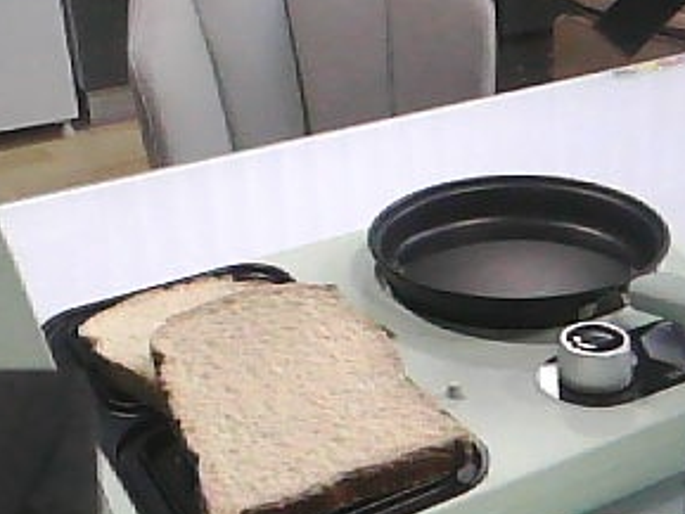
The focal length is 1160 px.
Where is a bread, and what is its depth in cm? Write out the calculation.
Pixel: (302, 415)
Opposite edges: (181, 438), (401, 363)
Size in pixels = √((401 - 181)² + (438 - 363)²) = 232 px
Physical size ≈ 9.9 cm
Distance = focal length · physical size / size in pixels = 1160 · 9.9 / 232 = 49.5 cm
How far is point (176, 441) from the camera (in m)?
0.511
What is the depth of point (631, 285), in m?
0.551
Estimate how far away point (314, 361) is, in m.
0.506
